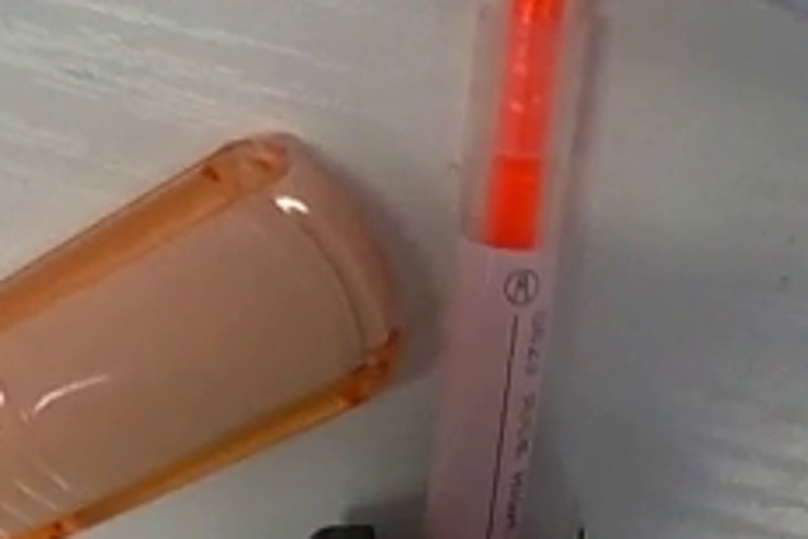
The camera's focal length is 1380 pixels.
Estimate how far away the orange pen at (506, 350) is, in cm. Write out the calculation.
Real size: about 1.0 cm
Opposite edges: (444, 342), (545, 355)
Size in pixels = sqrt((545 - 444)^2 + (355 - 342)^2) = 102 px
Depth = focal length * real size / size in pixels = 1380 * 1.0 / 102 = 13.5 cm
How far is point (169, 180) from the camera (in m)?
0.134
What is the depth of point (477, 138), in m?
0.132
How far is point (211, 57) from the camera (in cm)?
13.0
